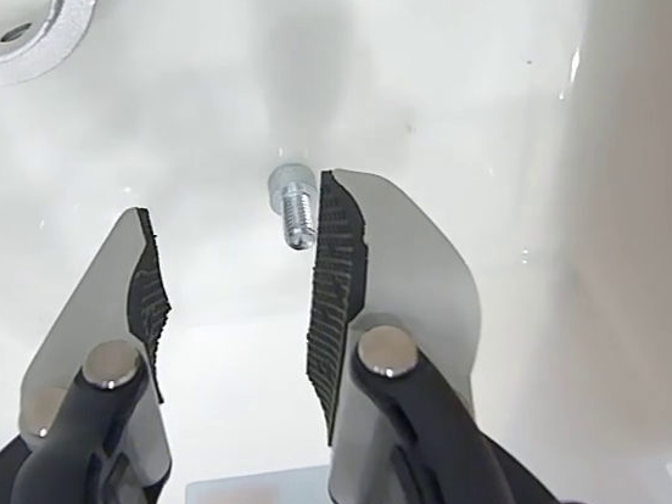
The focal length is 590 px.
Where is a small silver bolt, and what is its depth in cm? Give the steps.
Position in the image: (292, 184)
Opposite edges: (292, 163), (292, 248)
Apparent size = 248 − 163 = 85 px
Real size ≈ 2.2 cm
Depth = focal length × real size ÷ apparent size = 590 × 2.2 ÷ 85 = 15.3 cm
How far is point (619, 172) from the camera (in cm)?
13.5
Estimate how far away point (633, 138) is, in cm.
12.6
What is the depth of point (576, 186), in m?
0.154
